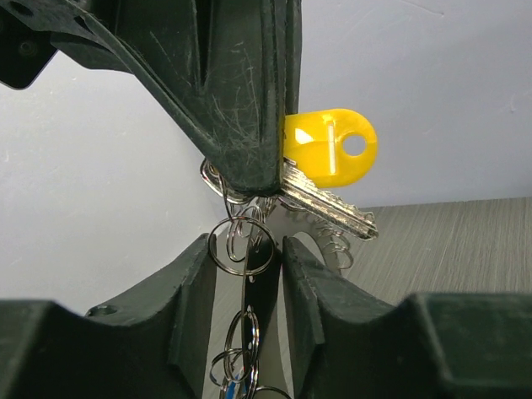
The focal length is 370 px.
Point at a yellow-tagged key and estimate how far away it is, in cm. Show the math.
Location: (319, 129)
Opposite edges: (325, 111), (335, 187)
Size in pixels = √((335 - 325)² + (187 - 111)²) = 77 px
Physical size ≈ 2.0 cm
Distance from the camera = focal length · physical size / size in pixels = 370 · 2.0 / 77 = 9.6 cm
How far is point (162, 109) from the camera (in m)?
0.879
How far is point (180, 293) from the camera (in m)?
0.085
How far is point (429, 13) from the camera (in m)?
0.549
